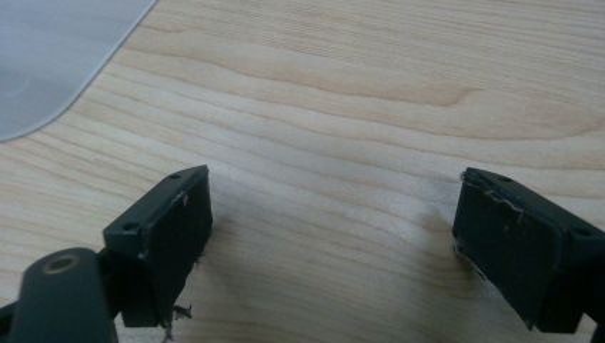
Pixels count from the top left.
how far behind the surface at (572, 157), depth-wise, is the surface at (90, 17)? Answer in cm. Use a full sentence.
The distance from the camera to the surface at (90, 17) exceeds that to the surface at (572, 157) by 5.5 centimetres.
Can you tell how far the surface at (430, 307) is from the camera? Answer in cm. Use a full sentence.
The scene depth at the surface at (430, 307) is 12.3 centimetres.
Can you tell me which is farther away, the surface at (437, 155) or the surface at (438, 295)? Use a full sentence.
For the surface at (437, 155) versus the surface at (438, 295), the deeper object is the surface at (437, 155).
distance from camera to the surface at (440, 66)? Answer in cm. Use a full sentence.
The camera is separated from the surface at (440, 66) by 17.4 centimetres.
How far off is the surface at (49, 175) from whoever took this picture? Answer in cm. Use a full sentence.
The distance from the camera to the surface at (49, 175) is 15.3 centimetres.
